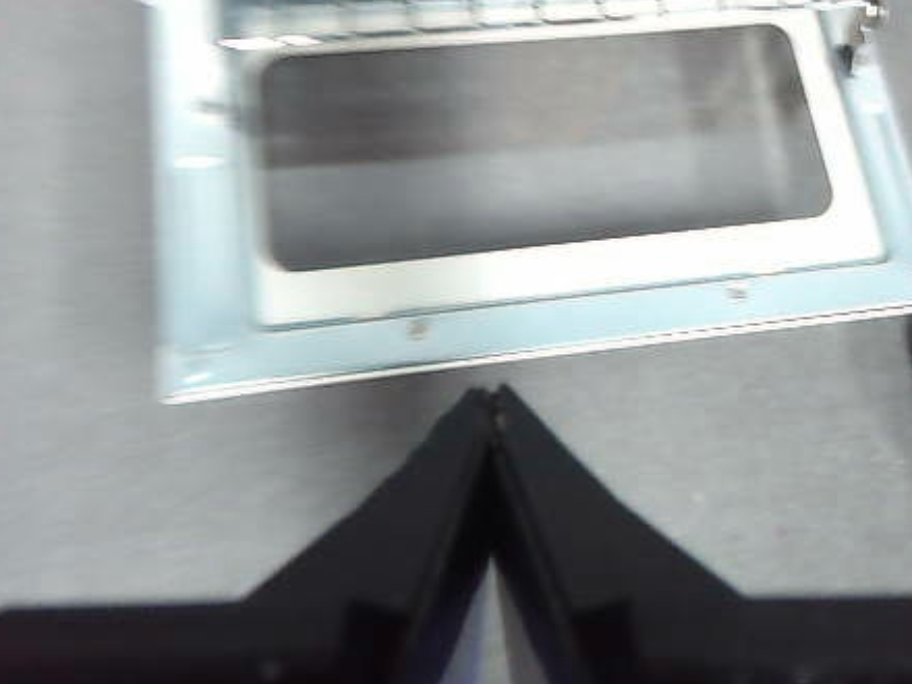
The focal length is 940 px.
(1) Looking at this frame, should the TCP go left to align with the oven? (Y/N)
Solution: Y
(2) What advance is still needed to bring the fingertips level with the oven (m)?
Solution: 0.287
